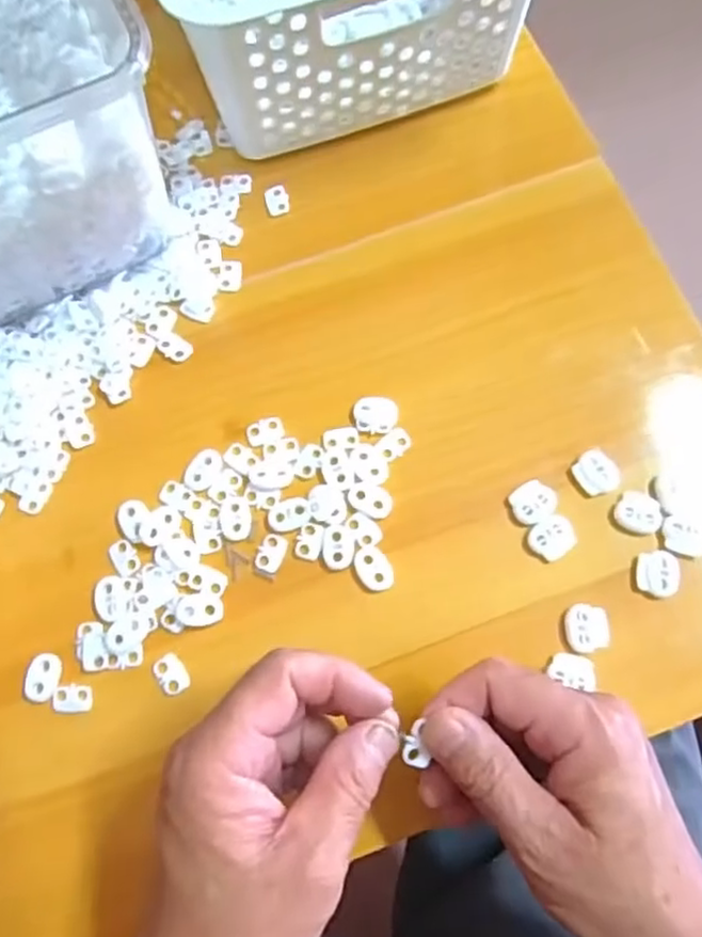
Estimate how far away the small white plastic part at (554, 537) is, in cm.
36.0
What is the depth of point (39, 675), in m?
0.35
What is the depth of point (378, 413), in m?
0.38
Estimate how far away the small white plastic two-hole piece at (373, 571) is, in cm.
35.9
